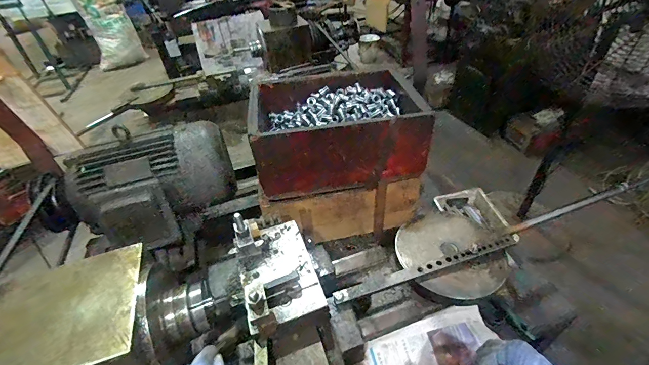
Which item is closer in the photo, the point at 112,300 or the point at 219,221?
the point at 112,300

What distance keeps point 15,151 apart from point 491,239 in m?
1.073

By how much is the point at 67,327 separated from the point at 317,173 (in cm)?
44.1

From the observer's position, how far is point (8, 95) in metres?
0.672

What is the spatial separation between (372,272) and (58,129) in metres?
0.800

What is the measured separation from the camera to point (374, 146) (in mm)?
631

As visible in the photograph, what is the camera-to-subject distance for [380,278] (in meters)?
0.601

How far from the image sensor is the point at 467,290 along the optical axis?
523mm

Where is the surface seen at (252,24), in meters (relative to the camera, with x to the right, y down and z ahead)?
(-0.585, -1.283, 2.628)

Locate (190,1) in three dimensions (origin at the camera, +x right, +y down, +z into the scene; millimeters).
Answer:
(-1014, -1365, 2444)

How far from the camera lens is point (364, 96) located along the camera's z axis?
2.395ft

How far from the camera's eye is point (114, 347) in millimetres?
338

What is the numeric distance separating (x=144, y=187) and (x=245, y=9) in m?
2.448

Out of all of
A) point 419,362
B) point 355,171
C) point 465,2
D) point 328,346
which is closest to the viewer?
point 328,346

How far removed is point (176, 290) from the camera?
44.2cm

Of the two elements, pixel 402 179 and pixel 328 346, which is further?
pixel 402 179

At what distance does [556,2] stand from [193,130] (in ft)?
5.395

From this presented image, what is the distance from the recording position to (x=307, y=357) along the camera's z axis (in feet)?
1.453

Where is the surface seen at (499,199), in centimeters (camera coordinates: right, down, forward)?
(89.2, 8.6, 164.7)

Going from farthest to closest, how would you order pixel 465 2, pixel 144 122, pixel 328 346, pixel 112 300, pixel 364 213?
1. pixel 465 2
2. pixel 144 122
3. pixel 364 213
4. pixel 328 346
5. pixel 112 300

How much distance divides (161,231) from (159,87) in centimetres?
81.7

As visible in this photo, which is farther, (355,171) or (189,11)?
(189,11)

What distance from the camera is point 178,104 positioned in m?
1.254
